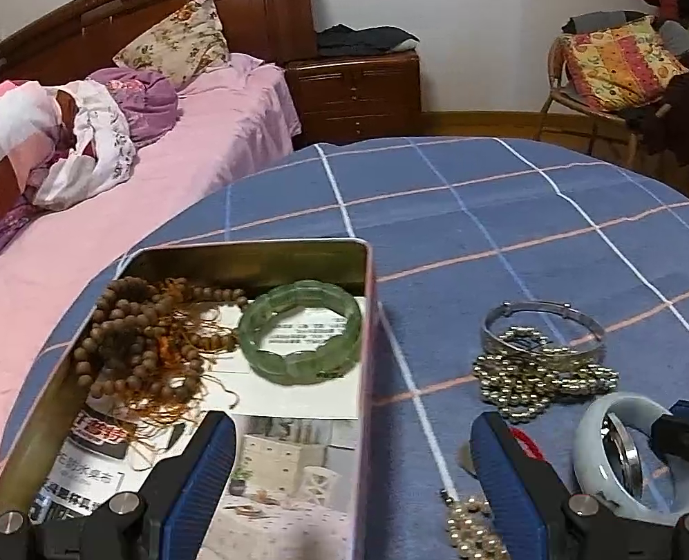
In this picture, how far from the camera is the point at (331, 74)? 155.4 centimeters
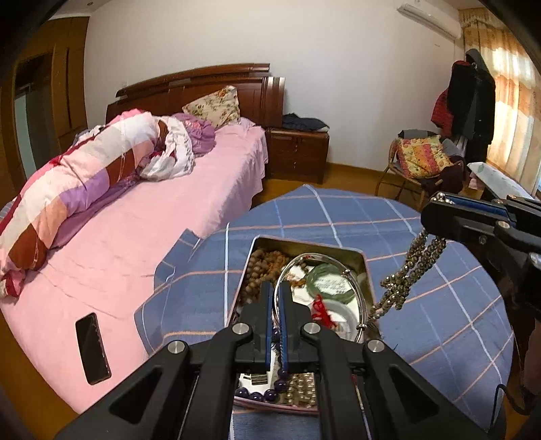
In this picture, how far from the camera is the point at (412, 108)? 153.6 centimeters
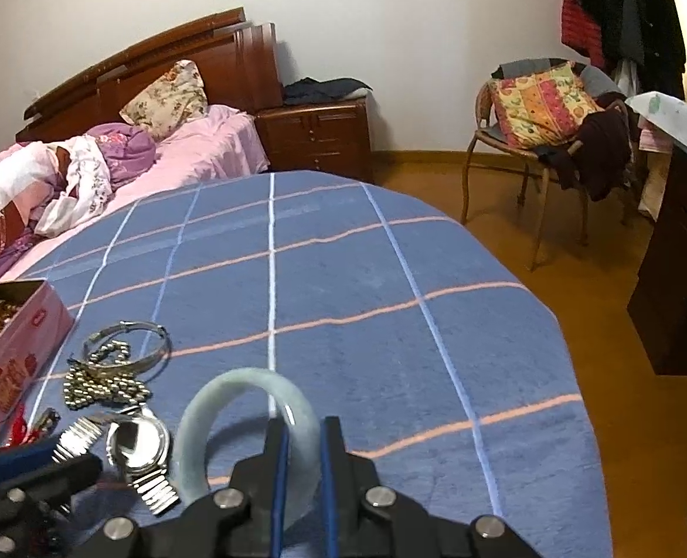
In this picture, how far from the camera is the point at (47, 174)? 83.9 centimeters
